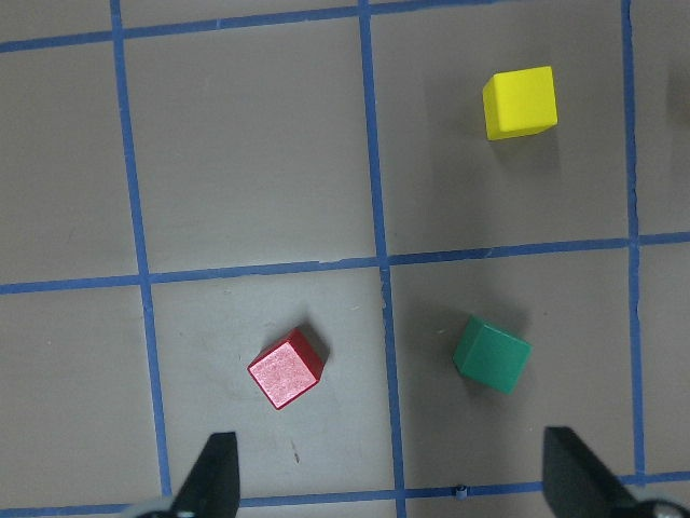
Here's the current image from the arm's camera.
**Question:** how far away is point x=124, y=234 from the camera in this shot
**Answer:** 0.498 meters

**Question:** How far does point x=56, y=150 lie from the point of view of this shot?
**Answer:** 0.494 meters

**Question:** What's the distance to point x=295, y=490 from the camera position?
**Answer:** 0.514 meters

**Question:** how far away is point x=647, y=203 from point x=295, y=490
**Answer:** 0.449 meters

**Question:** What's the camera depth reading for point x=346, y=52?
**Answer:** 0.477 meters

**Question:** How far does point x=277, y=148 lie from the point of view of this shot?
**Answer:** 0.486 meters

